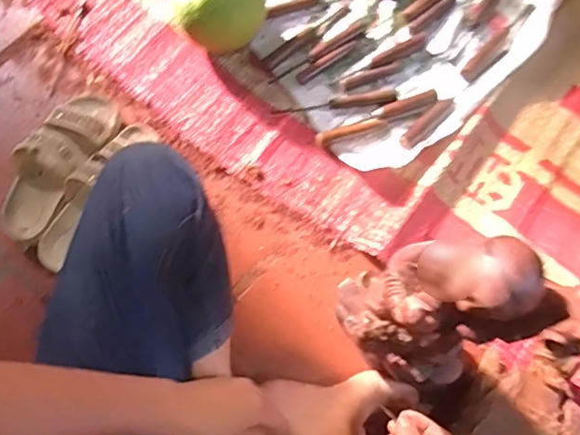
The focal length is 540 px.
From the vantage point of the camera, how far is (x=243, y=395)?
509 mm

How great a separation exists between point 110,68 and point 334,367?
21.51 inches

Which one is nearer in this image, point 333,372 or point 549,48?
point 333,372

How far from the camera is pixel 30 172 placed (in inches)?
27.92

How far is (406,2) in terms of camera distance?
859mm

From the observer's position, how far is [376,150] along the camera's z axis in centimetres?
78.5

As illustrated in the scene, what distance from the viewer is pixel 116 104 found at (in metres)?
0.78

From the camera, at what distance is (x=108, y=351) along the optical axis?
1.576 feet

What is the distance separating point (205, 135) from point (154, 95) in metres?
0.10

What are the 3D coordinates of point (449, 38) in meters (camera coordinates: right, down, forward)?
(0.247, -0.277, 0.845)

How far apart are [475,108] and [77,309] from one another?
61.7cm

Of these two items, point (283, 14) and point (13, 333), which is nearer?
point (13, 333)

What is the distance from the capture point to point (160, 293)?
49.5 cm

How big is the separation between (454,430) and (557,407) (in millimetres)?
123

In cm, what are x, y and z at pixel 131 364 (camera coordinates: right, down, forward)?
(-14.7, 13.6, 48.9)

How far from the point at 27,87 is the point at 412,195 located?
58.6 cm

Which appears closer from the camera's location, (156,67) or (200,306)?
(200,306)

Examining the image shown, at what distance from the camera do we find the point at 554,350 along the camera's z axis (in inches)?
11.80

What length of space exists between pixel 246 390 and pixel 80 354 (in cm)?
15.9

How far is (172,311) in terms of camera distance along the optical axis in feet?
1.66

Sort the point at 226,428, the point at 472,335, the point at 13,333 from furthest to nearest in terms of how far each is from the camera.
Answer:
1. the point at 13,333
2. the point at 226,428
3. the point at 472,335

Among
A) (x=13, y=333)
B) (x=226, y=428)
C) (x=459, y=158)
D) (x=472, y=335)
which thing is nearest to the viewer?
(x=472, y=335)

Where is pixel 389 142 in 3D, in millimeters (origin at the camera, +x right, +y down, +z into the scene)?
(144, -108, 787)
